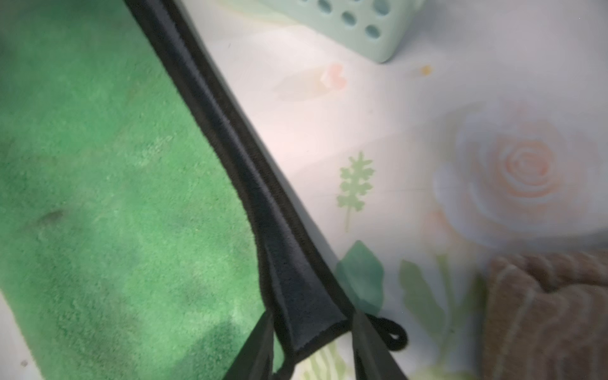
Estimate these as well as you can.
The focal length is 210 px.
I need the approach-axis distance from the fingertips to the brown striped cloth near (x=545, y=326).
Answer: 10 millimetres.
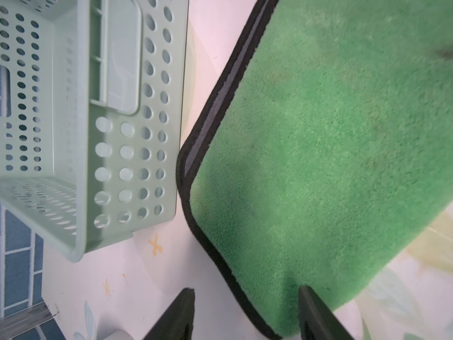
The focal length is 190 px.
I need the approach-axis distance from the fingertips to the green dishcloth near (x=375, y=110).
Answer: 48 millimetres.
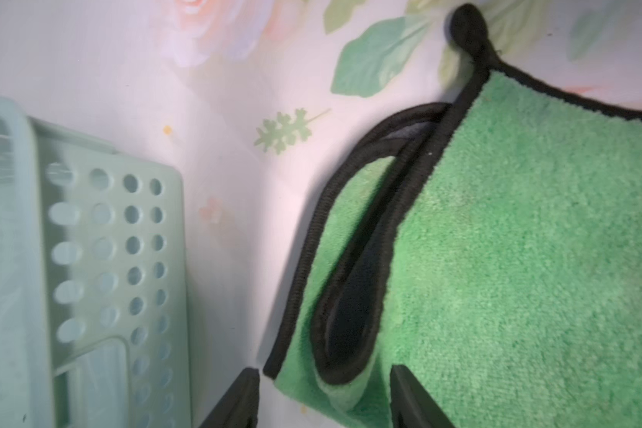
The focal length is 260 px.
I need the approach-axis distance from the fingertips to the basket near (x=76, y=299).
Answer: 14 millimetres.
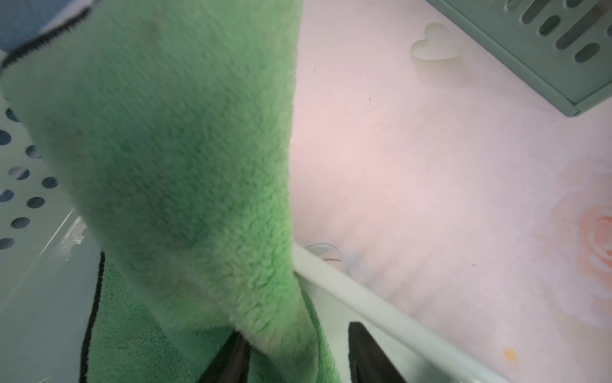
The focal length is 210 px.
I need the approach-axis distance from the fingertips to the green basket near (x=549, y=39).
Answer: 75 millimetres.
